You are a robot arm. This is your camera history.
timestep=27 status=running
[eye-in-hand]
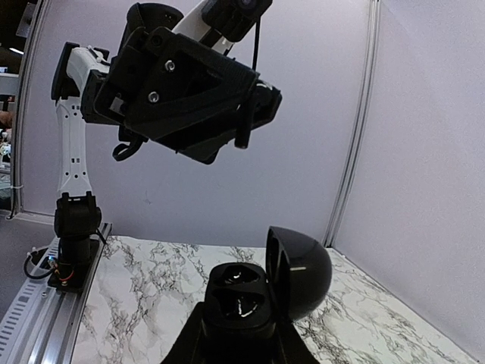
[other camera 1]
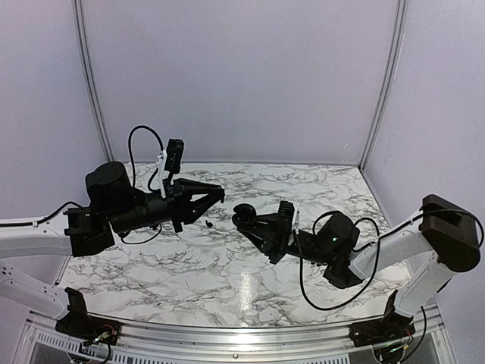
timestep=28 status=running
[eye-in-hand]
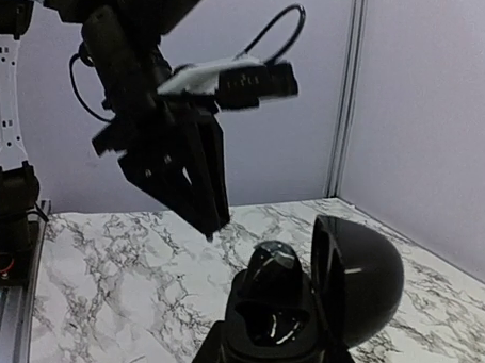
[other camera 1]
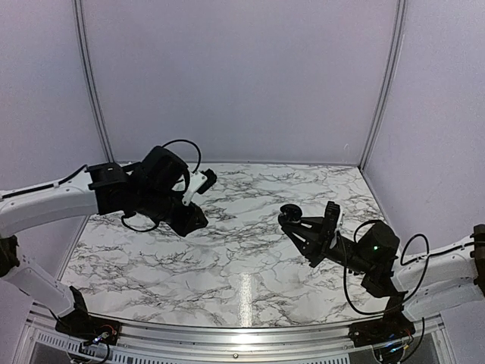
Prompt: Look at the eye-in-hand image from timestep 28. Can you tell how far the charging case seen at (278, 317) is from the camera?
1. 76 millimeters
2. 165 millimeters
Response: 1

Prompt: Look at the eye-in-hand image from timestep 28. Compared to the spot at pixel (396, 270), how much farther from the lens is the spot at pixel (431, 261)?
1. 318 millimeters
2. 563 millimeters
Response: 2

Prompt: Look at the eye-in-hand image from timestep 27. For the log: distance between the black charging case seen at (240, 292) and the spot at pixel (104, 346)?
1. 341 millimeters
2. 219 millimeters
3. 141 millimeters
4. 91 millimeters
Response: 1

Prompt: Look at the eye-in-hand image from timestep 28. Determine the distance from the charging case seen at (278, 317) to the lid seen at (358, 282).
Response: 19 millimeters

